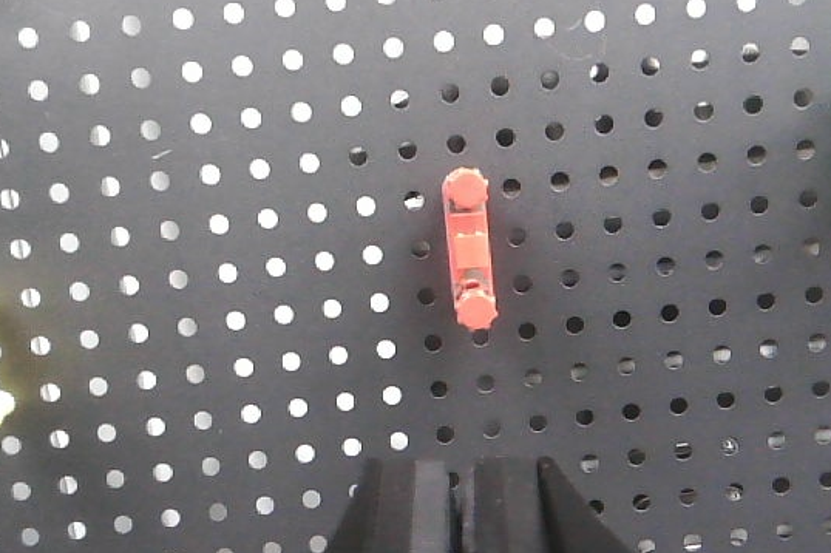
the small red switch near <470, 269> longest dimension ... 49mm
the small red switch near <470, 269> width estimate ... 13mm
